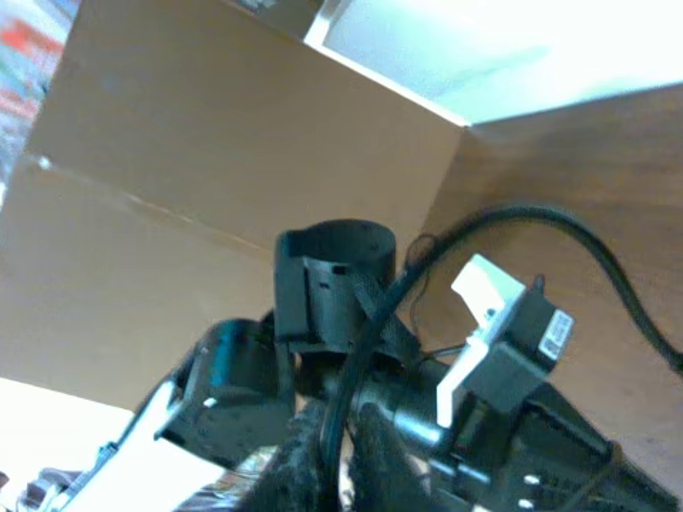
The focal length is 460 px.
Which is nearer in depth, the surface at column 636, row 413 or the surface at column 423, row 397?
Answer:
the surface at column 423, row 397
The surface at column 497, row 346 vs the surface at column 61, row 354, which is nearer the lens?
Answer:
the surface at column 497, row 346
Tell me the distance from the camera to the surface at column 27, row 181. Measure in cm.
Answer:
85.3 cm
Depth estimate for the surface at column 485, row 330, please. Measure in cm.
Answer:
20.0 cm
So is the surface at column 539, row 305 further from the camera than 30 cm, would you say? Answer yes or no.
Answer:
no
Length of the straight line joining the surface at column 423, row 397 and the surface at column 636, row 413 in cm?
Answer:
30.8 cm
